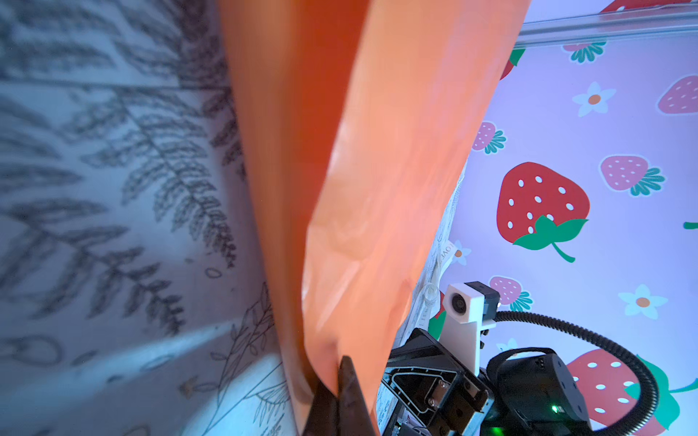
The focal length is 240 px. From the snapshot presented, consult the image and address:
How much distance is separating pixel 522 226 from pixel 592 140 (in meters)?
0.206

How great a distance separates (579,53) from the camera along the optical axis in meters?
0.513

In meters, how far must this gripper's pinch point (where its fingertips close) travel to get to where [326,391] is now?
0.021

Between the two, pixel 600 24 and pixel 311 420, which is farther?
pixel 600 24

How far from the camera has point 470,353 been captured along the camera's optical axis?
0.841 ft

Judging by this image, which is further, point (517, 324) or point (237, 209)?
point (517, 324)

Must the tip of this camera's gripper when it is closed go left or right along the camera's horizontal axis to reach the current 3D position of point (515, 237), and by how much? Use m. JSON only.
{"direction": "right", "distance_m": 0.428}

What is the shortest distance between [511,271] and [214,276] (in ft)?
2.308

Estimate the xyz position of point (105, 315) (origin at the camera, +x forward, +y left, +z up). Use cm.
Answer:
(4.8, 4.7, -1.6)

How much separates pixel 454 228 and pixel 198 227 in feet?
2.264

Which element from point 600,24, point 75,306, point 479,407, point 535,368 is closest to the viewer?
point 75,306

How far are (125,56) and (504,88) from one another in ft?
2.462

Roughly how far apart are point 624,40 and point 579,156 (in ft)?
0.691

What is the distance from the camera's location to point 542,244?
1.841 feet

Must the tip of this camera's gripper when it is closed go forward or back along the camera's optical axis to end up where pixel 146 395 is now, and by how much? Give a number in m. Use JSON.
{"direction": "back", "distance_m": 0.035}

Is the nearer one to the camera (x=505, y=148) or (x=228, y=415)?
(x=228, y=415)

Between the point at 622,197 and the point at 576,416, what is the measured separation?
19.19 inches

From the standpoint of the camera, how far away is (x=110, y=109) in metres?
0.042

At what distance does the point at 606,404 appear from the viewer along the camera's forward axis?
1.715 ft

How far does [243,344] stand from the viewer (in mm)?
83

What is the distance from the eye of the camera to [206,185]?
0.195 ft

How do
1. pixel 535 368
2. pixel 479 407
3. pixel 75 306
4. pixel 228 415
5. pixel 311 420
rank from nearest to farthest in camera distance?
pixel 75 306
pixel 311 420
pixel 228 415
pixel 479 407
pixel 535 368

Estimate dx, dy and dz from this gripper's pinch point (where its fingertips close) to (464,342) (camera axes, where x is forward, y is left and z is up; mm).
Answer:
(167, -136, -63)

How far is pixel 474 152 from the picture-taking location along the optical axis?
0.622 metres

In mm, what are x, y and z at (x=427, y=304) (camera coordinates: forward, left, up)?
(511, -186, -148)

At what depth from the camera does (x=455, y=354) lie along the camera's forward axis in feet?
0.895

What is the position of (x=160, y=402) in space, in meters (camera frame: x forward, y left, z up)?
(0.063, 0.046, -0.042)
